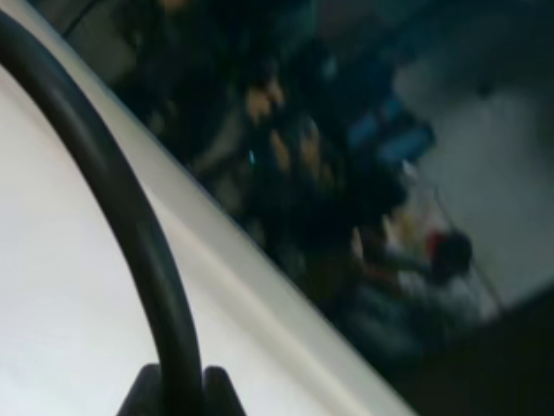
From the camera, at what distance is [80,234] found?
39.2cm

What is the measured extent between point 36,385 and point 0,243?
13.8 centimetres

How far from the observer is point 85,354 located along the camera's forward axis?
44.3cm

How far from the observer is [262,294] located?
0.435 metres

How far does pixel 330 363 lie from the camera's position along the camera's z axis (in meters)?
0.472

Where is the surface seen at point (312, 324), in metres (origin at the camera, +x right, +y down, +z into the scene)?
(0.026, 0.093, 0.468)

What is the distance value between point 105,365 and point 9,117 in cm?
21.2

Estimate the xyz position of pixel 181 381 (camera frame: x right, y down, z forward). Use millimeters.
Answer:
(-14, 25, 82)

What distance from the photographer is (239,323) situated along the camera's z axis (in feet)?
1.413

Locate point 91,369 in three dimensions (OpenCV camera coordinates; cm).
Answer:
(-15.0, 13.0, 45.1)

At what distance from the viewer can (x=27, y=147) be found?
36.0cm

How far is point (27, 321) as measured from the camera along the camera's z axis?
0.427m

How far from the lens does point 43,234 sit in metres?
0.390

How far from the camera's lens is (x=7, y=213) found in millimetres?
382
